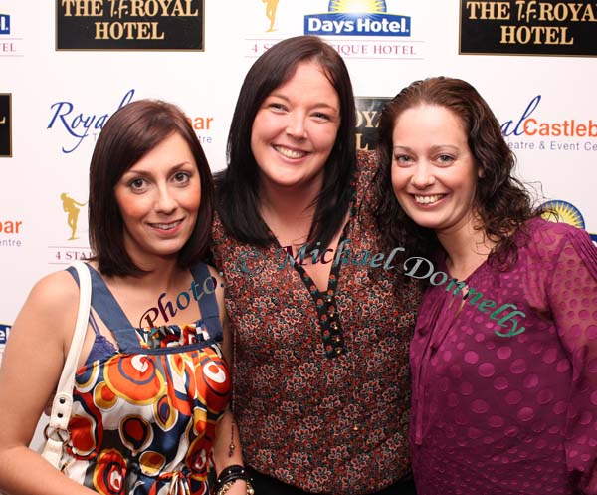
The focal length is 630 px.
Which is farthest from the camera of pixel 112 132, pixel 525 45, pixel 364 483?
pixel 525 45

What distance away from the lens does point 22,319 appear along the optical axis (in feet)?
3.72

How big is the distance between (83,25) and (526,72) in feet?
4.84

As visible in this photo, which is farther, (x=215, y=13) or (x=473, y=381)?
(x=215, y=13)

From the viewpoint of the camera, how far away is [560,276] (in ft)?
3.68

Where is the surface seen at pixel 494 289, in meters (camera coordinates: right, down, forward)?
(0.37, 0.08, 1.19)

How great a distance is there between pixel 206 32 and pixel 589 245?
56.2 inches

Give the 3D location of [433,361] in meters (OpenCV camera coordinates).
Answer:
(0.26, 0.22, 1.24)

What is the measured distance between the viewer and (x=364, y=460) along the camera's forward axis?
1381mm

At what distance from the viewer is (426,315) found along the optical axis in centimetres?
133

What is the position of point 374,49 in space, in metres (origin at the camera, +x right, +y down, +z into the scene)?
(0.25, -0.65, 2.07)

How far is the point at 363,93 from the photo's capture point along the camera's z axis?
2.08 meters

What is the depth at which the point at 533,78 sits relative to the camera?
2.05 meters

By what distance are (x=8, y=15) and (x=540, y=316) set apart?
1960mm

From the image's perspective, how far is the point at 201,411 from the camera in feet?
3.96

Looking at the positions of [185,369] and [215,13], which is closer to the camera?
[185,369]

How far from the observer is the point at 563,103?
2.06 metres

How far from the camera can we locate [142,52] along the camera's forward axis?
211 centimetres

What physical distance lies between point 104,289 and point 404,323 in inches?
25.0

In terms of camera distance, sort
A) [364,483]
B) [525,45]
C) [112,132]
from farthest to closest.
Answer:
[525,45]
[364,483]
[112,132]

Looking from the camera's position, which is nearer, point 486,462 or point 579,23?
point 486,462

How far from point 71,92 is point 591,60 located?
1720 mm

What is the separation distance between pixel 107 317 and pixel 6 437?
277 mm
